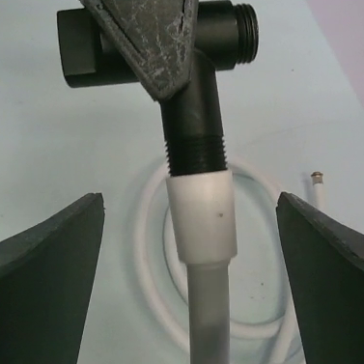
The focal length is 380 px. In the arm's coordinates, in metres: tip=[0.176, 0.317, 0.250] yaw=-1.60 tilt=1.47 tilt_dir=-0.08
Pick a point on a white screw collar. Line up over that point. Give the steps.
White screw collar: pixel (203, 214)
Where the gripper would land: (189, 200)
Offset right in the picture ≈ -0.008 m (measured in the arm's xy plane; from this camera angle, the point appears right of the landing spot)
Offset up in the picture ≈ -0.017 m
Picture right, in the arm's axes = (cos(yaw), sin(yaw)) = (cos(-1.60), sin(-1.60)) = (-0.029, -1.000)
Picture up, in the arm's axes = (-sin(yaw), cos(yaw)) = (1.000, -0.029)
Move = offset right * picture right + offset up * picture up = -0.008 * (-0.029, -1.000) + (-0.017) * (1.000, -0.029) = (-0.017, 0.008) m
Target = tip + move = (0.176, 0.317) + (-0.017, 0.008) = (0.159, 0.325) m
Distance to move = sqrt((-0.017)^2 + 0.008^2) = 0.019 m
Lined up to begin with (within 0.02 m)? 0.019 < 0.02, so yes
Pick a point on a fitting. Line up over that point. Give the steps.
Fitting: pixel (212, 31)
Where the gripper would land: (189, 200)
Offset right in the picture ≈ -0.018 m (measured in the arm's xy plane; from this camera angle, the point appears right of the landing spot)
Offset up in the picture ≈ 0.034 m
Picture right, in the arm's axes = (cos(yaw), sin(yaw)) = (cos(-1.60), sin(-1.60)) = (-0.029, -1.000)
Picture up, in the arm's axes = (-sin(yaw), cos(yaw)) = (1.000, -0.029)
Move = offset right * picture right + offset up * picture up = -0.018 * (-0.029, -1.000) + 0.034 * (1.000, -0.029) = (0.035, 0.017) m
Target = tip + move = (0.176, 0.317) + (0.035, 0.017) = (0.211, 0.334) m
Distance to move = sqrt(0.035^2 + 0.017^2) = 0.039 m
Lined up to begin with (within 0.02 m)? 0.039 >= 0.02, so no
